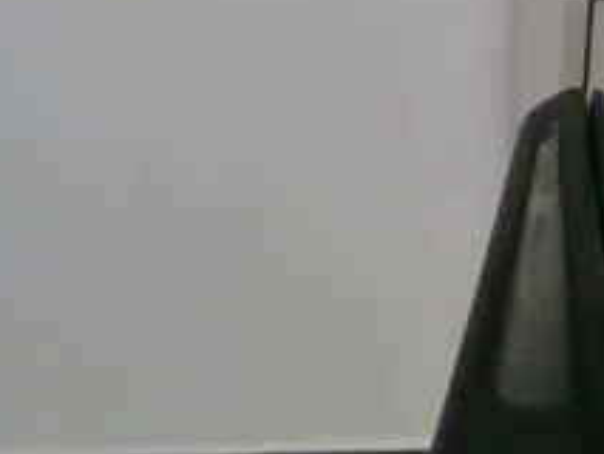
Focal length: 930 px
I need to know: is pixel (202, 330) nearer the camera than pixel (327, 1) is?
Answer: no
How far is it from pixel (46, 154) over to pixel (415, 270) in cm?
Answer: 28.6 centimeters
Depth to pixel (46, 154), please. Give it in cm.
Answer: 71.4 centimeters
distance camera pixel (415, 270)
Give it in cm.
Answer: 74.9 centimeters
